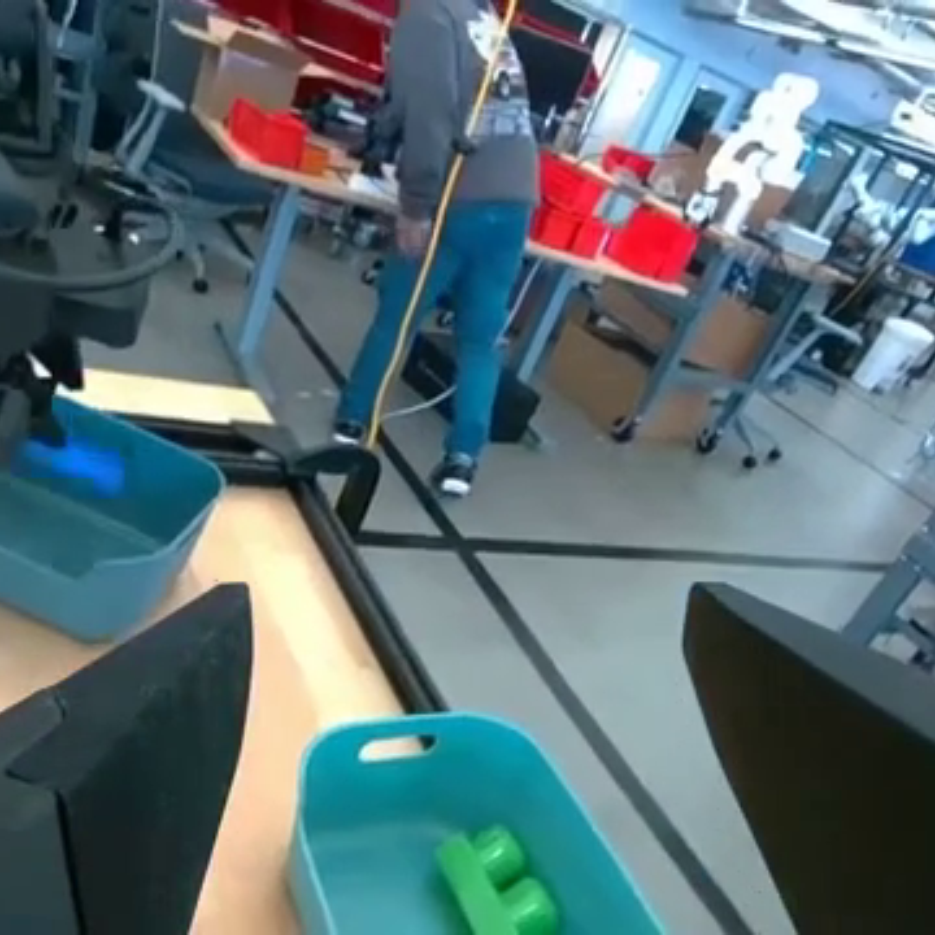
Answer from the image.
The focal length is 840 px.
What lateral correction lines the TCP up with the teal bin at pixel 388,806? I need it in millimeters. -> 12 millimeters to the left
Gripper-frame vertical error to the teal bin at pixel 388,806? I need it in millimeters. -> 273 millimeters down
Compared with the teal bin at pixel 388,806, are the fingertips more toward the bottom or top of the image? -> Top
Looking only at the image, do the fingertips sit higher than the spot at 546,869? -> Yes
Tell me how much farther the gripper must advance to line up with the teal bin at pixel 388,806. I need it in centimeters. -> Approx. 26.4 centimeters
